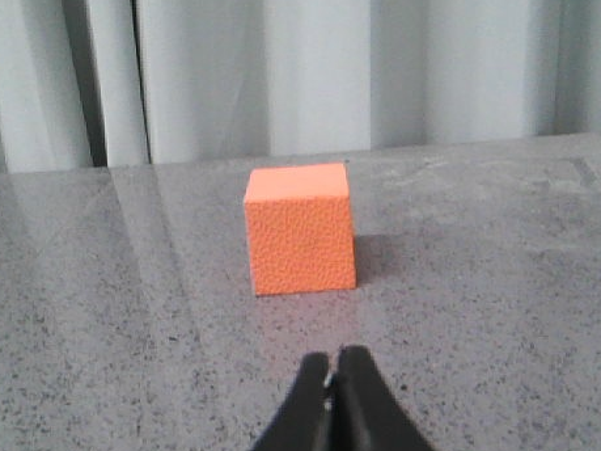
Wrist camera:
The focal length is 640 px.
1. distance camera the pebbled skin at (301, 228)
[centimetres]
36.2 centimetres.
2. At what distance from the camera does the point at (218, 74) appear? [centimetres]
65.7 centimetres.
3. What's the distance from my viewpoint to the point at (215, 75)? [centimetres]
65.7 centimetres.
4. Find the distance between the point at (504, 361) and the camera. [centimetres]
29.5 centimetres.
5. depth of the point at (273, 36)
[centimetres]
64.1 centimetres.
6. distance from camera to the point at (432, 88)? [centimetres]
65.8 centimetres.
